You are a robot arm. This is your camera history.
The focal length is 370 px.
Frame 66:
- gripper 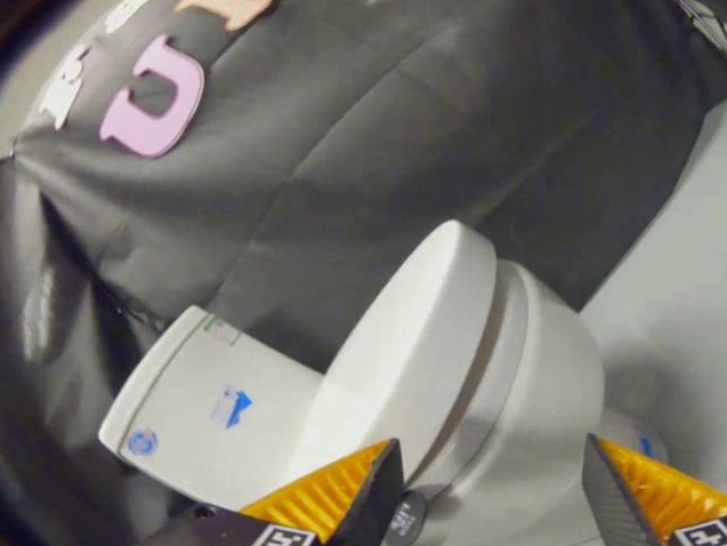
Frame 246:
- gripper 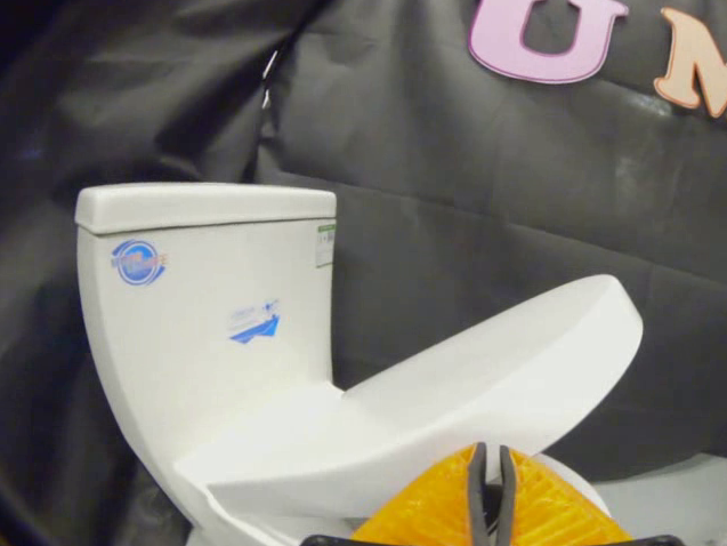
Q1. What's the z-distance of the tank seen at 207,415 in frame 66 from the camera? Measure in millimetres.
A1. 473 mm.

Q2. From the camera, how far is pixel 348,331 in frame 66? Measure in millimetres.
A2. 820 mm.

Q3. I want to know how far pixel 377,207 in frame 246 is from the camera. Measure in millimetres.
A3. 698 mm.

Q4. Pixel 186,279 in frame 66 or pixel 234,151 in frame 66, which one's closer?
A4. Pixel 234,151 in frame 66.

